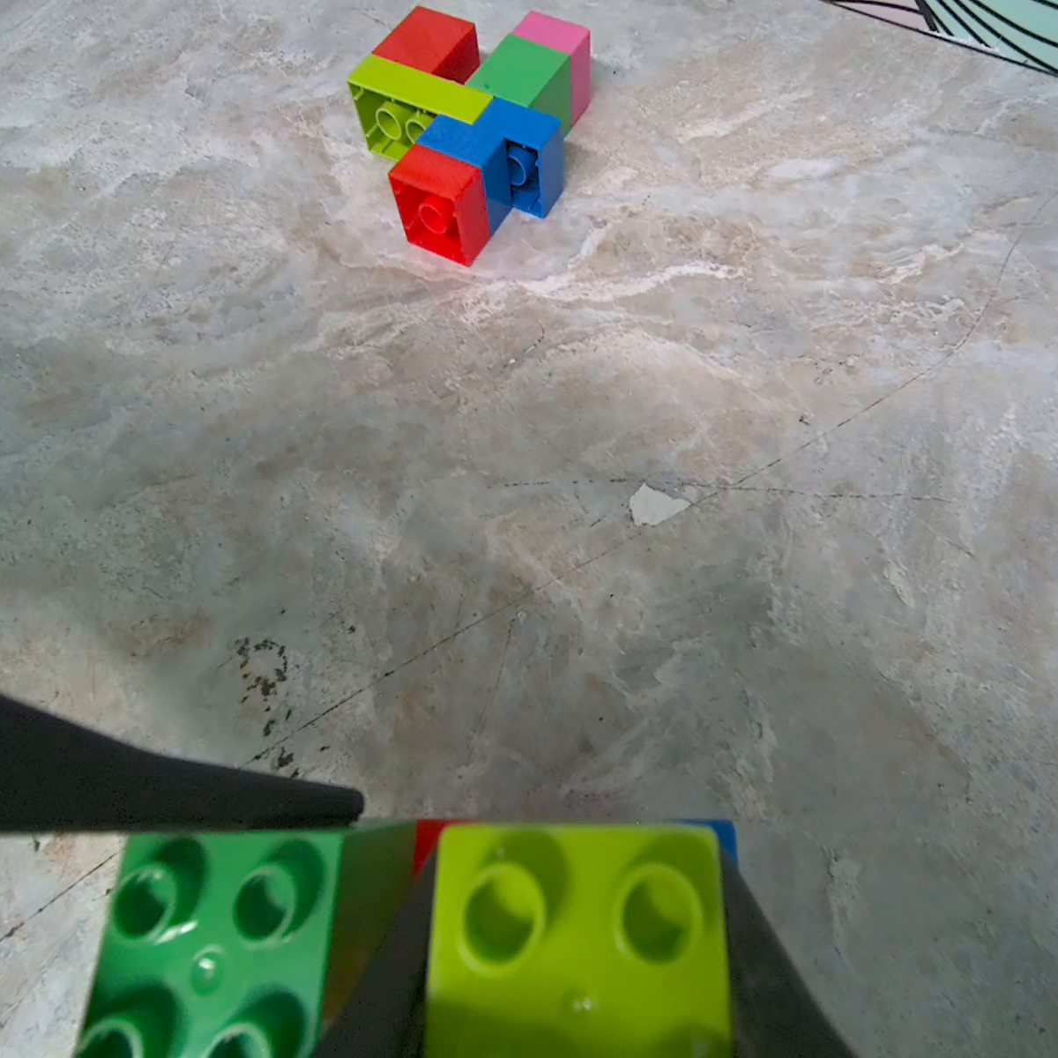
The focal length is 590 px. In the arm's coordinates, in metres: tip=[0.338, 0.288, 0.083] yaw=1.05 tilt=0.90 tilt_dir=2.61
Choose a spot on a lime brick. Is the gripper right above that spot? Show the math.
Lime brick: at (577, 925)
Spot straight below the gripper: (569, 862)
Offset right in the image: about 0.000 m
Offset up in the image: about -0.004 m
Image right, in the arm's axes = (cos(yaw), sin(yaw)) = (cos(1.05), sin(1.05)) = (0.498, 0.867)
Image up, in the arm's axes = (-sin(yaw), cos(yaw)) = (-0.867, 0.498)
Move = offset right * image right + offset up * image up = 0.000 * (0.498, 0.867) + (-0.004) * (-0.867, 0.498) = (0.003, -0.002) m
New position = tip + move = (0.338, 0.288) + (0.003, -0.002) = (0.341, 0.286) m
Length of the move = sqrt(0.003^2 + (-0.002)^2) = 0.004 m
Lined up (within 0.02 m)? 0.004 < 0.02, so yes
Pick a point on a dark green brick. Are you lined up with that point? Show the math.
Dark green brick: at (215, 925)
Spot straight below the gripper: (569, 862)
Offset right in the image: about -0.046 m
Offset up in the image: about -0.006 m
Image right, in the arm's axes = (cos(yaw), sin(yaw)) = (cos(1.05), sin(1.05)) = (0.498, 0.867)
Image up, in the arm's axes = (-sin(yaw), cos(yaw)) = (-0.867, 0.498)
Move = offset right * image right + offset up * image up = -0.046 * (0.498, 0.867) + (-0.006) * (-0.867, 0.498) = (-0.018, -0.043) m
New position = tip + move = (0.338, 0.288) + (-0.018, -0.043) = (0.320, 0.245) m
Length of the move = sqrt((-0.018)^2 + (-0.043)^2) = 0.047 m
Lined up (within 0.02 m)? 0.047 >= 0.02, so no
